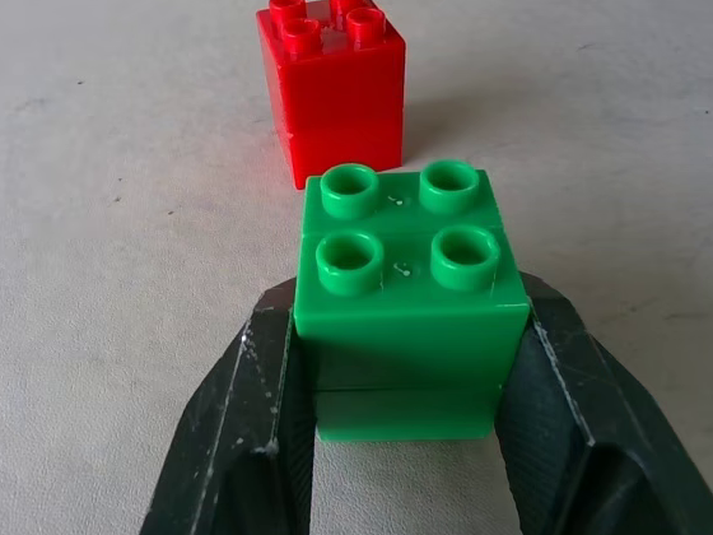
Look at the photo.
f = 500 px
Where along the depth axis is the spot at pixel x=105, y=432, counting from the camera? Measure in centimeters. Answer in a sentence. In camera coordinates, the spot at pixel x=105, y=432 has a depth of 10.3 centimetres.
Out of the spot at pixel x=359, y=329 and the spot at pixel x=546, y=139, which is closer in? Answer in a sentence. Of the two, the spot at pixel x=359, y=329 and the spot at pixel x=546, y=139, the one nearest the camera is the spot at pixel x=359, y=329.
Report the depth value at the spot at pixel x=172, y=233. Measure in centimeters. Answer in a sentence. The spot at pixel x=172, y=233 lies at roughly 14.2 centimetres from the camera.
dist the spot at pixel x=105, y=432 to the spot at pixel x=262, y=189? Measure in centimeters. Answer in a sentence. A straight line from the spot at pixel x=105, y=432 to the spot at pixel x=262, y=189 would be 8.0 centimetres long.
